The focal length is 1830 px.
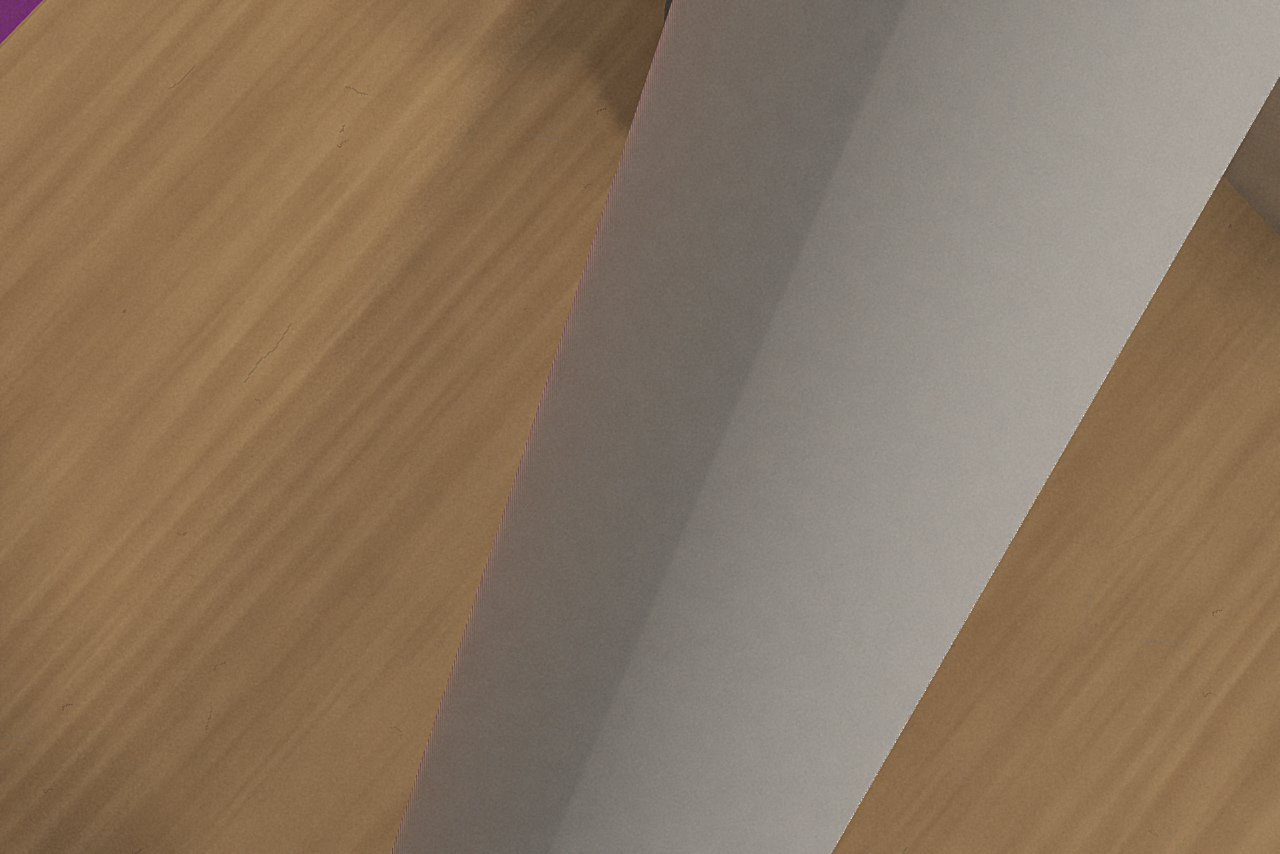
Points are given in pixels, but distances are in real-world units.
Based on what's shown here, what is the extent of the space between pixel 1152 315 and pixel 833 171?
35.7 cm

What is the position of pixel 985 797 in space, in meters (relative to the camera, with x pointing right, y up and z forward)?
(0.091, -0.098, 0.483)

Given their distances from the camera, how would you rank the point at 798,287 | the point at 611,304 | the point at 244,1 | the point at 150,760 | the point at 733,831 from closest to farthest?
the point at 798,287 < the point at 611,304 < the point at 733,831 < the point at 150,760 < the point at 244,1

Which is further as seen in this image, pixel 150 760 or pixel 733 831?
pixel 150 760

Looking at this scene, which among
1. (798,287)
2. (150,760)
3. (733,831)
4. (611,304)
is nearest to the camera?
(798,287)

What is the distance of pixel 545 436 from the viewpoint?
8.58 inches

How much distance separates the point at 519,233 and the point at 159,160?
0.339ft

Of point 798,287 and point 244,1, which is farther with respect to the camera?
point 244,1

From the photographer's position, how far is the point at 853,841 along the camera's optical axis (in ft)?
1.58

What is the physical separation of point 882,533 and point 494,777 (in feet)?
0.23

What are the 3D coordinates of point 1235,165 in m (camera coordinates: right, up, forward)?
(0.164, 0.072, 0.504)

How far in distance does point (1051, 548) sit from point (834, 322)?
1.085ft

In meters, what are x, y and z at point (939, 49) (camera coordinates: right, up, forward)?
(0.026, 0.033, 0.162)

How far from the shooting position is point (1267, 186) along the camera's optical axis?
497 millimetres

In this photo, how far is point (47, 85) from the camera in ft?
1.69

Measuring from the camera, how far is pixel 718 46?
17.8cm

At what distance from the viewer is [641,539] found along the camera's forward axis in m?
0.20

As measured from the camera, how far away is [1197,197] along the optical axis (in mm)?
179

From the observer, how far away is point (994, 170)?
0.546 feet

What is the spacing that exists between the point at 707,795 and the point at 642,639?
0.99 inches

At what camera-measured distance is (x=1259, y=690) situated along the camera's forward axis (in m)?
0.49

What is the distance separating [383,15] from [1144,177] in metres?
0.38
